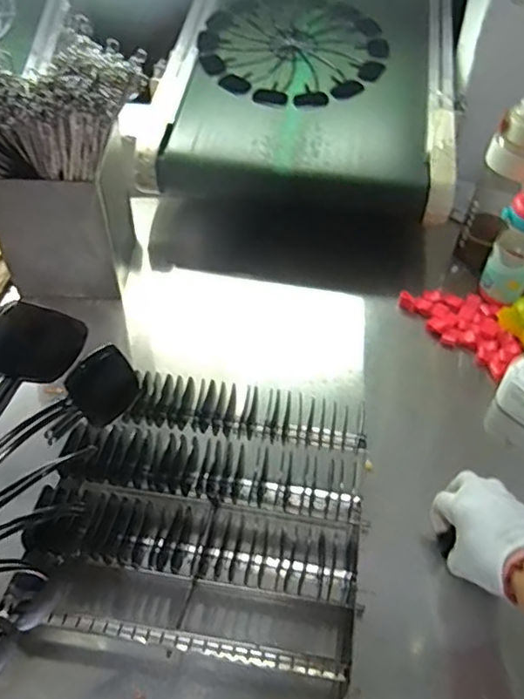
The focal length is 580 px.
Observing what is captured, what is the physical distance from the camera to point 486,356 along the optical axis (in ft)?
2.561

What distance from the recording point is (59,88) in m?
0.600

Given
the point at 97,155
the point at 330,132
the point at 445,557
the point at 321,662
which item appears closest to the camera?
the point at 321,662

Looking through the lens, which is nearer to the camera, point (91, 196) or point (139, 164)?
point (91, 196)

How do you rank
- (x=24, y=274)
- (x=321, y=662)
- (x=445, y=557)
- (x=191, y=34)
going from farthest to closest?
(x=191, y=34) > (x=24, y=274) > (x=445, y=557) > (x=321, y=662)

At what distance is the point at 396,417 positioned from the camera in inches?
59.28

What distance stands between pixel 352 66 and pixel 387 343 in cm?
74.3

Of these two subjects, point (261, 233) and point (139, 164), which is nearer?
point (139, 164)

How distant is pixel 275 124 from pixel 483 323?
0.448 meters

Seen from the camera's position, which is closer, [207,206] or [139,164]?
[139,164]

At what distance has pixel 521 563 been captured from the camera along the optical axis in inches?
18.76

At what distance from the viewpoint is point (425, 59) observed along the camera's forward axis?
0.984 m

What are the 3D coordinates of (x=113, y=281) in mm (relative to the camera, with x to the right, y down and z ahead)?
(-214, -98, 841)

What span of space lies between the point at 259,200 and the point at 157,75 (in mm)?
270

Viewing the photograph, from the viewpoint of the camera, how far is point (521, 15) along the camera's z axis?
87.5cm

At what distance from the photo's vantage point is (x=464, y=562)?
537mm

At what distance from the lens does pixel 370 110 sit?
3.059 ft

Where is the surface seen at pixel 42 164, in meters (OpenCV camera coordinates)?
(-0.256, -0.217, 0.677)

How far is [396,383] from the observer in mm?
1513

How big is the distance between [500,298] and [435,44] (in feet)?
1.610

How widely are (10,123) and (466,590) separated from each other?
69.1cm

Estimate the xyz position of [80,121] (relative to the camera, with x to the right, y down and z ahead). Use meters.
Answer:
(-0.193, -0.244, 0.617)

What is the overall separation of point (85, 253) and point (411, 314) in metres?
0.471
